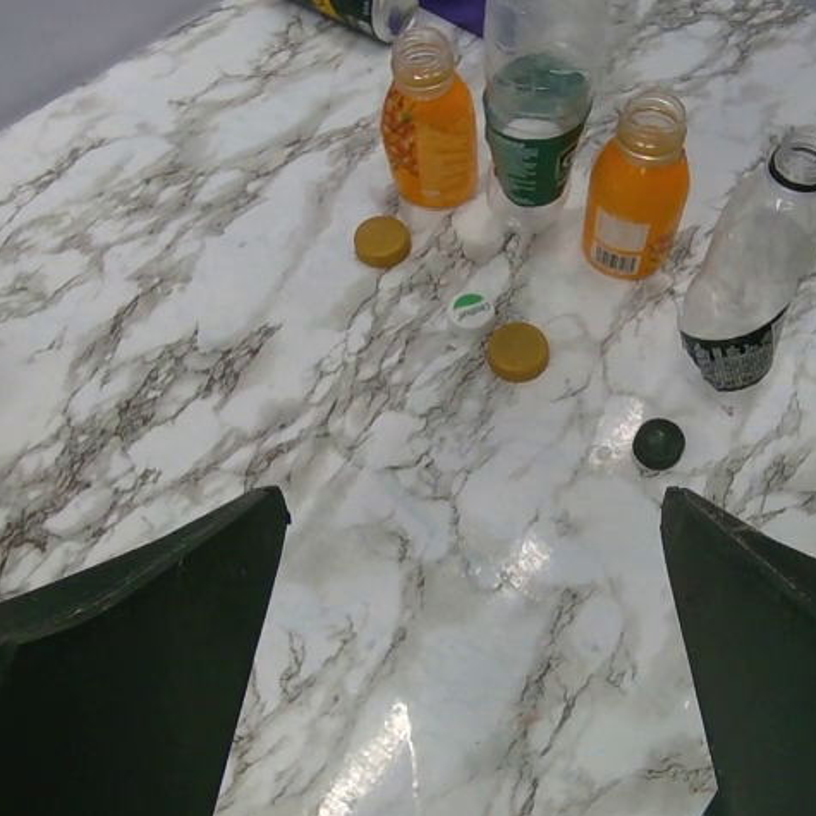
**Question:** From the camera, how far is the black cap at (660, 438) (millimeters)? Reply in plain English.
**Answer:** The depth of the black cap at (660, 438) is 400 mm.

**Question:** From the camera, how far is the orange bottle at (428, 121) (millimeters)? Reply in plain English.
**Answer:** The depth of the orange bottle at (428, 121) is 438 mm.

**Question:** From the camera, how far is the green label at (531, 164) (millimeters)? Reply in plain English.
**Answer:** The depth of the green label at (531, 164) is 399 mm.

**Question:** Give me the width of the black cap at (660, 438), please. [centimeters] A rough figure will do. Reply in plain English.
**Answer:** The width across the black cap at (660, 438) works out to 3 cm.

